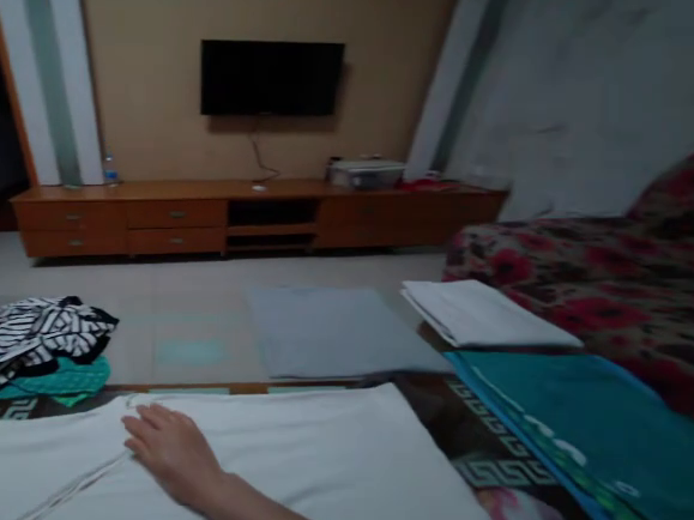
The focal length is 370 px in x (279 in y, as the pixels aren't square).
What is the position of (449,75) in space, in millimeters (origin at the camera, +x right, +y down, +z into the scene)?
(503, -1335, 2360)

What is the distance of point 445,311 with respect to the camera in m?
0.886

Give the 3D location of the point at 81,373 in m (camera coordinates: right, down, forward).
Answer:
(-0.408, 0.245, 0.496)

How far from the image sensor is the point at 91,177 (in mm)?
1758

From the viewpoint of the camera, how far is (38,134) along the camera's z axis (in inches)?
60.28

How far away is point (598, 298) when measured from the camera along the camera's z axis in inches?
47.42

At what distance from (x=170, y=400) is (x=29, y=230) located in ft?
5.558

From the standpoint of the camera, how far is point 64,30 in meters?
1.379

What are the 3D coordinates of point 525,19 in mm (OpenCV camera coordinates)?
(741, -1440, 2080)

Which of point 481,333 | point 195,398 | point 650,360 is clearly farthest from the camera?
point 650,360

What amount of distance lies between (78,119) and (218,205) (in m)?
0.953

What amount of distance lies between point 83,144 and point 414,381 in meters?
2.042

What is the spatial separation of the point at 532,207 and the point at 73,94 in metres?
2.399

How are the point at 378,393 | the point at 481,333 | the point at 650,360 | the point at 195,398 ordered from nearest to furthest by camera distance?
the point at 195,398 → the point at 378,393 → the point at 481,333 → the point at 650,360

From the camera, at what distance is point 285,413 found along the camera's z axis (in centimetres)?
51.5

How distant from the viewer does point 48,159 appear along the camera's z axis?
161.4cm

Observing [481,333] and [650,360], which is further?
[650,360]

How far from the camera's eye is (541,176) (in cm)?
223.2

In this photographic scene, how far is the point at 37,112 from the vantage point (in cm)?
147.0

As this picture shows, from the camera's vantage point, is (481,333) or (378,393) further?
(481,333)

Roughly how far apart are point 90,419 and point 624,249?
1582mm

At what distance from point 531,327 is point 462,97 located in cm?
203.1
